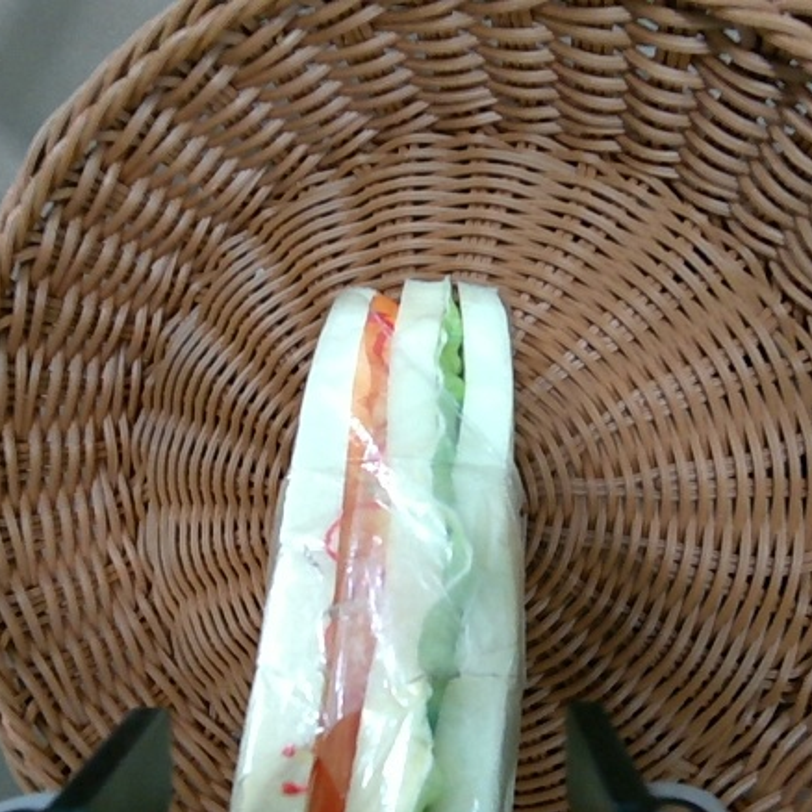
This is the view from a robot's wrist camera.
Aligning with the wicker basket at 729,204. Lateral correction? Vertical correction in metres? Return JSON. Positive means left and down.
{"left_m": -0.096, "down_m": -0.113}
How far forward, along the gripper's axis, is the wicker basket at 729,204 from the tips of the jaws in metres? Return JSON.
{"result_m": 0.045}
